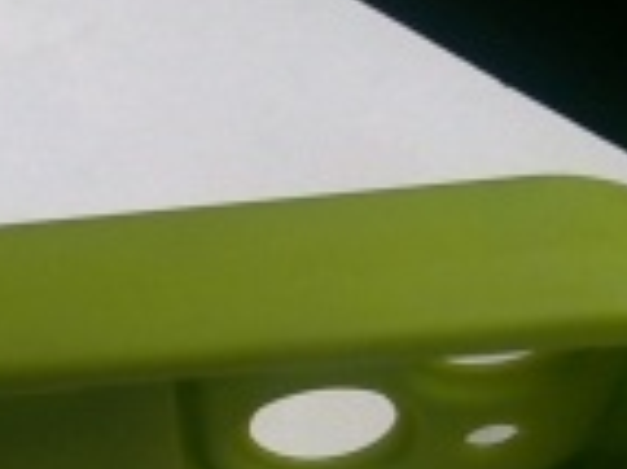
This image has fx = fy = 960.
farther of the surface at (431, 243) and the surface at (103, 177): the surface at (103, 177)
the surface at (54, 278) camera distance: 2.6 in
depth reading for the surface at (217, 129): 14.7 in
distance from camera to the surface at (528, 256): 2.7 in
